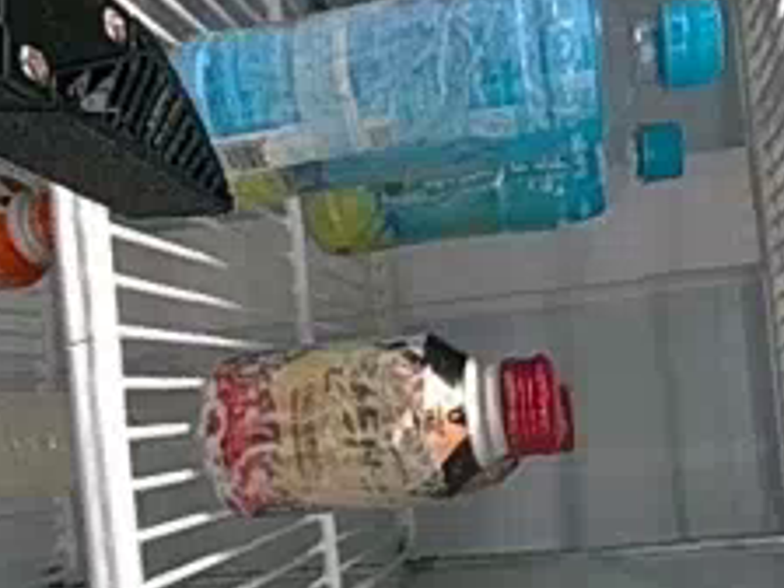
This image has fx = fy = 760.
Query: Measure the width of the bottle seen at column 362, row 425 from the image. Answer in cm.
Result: 6.0 centimetres
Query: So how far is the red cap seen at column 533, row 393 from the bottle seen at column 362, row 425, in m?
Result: 0.063 metres
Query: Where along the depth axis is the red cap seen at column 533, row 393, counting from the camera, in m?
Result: 0.279 metres
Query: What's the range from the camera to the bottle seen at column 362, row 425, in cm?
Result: 27.0 centimetres
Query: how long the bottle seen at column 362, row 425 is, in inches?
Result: 5.3 inches
